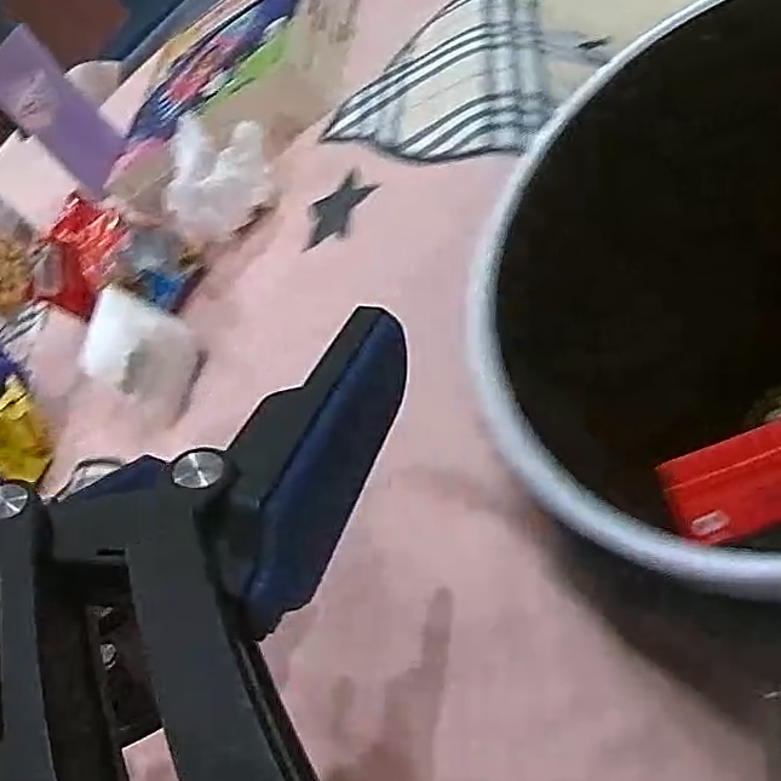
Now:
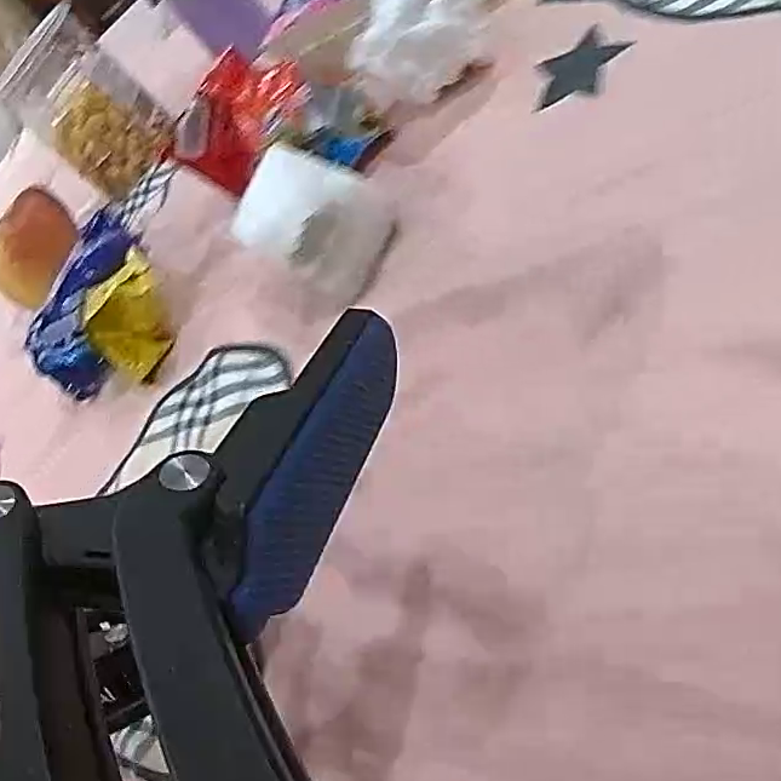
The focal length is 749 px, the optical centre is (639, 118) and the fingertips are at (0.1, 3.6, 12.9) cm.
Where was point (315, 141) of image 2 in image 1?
[143, 279]
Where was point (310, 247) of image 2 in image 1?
[133, 379]
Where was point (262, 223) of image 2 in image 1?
[100, 357]
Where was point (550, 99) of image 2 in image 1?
[315, 240]
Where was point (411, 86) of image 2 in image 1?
[213, 228]
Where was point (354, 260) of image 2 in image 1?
[168, 388]
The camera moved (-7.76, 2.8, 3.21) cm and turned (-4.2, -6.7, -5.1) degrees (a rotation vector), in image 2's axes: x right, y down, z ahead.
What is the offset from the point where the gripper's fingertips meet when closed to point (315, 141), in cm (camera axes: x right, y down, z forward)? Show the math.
In image 1: (143, 279)
Lens distortion: too large to triangulate
Depth ≈ 33.3 cm
Right of the camera ≈ -15.5 cm
Down from the camera ≈ 1.1 cm
From the fingertips = (right, down, depth) − fingertips = (-15.5, 1.1, 33.3) − (0.1, 3.6, 12.9) = (-15.6, -2.5, 20.4) cm
Is that point where the fingertips would close? no
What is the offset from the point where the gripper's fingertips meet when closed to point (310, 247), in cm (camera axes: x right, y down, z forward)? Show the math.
In image 1: (133, 379)
Lens distortion: too large to triangulate
Depth ≈ 26.8 cm
Right of the camera ≈ -12.8 cm
Down from the camera ≈ 5.0 cm
From the fingertips = (right, down, depth) − fingertips = (-12.8, 5.0, 26.8) − (0.1, 3.6, 12.9) = (-12.9, 1.4, 13.9) cm
Is that point where the fingertips would close? no
